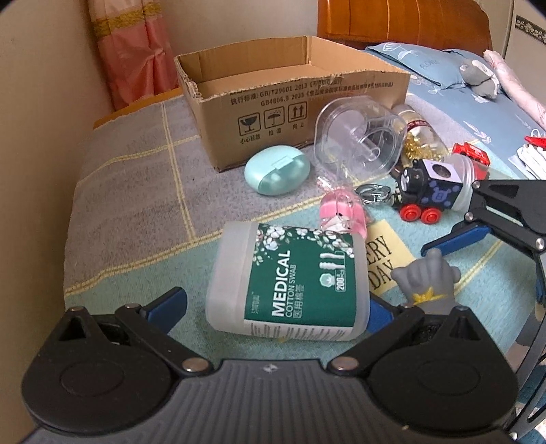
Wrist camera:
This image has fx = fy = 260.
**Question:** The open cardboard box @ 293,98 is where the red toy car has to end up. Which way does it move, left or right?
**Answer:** left

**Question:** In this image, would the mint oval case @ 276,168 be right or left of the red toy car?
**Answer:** left

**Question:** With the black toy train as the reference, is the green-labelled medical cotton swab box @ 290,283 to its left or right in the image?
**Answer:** left

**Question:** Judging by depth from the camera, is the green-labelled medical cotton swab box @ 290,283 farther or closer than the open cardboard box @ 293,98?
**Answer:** closer

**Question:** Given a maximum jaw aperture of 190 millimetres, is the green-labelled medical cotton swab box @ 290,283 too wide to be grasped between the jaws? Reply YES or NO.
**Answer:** NO

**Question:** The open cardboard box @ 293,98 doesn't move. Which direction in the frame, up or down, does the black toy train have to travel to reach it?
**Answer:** up

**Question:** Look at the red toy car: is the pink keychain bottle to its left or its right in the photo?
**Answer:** left

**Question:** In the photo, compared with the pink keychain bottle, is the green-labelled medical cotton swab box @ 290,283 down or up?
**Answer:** down

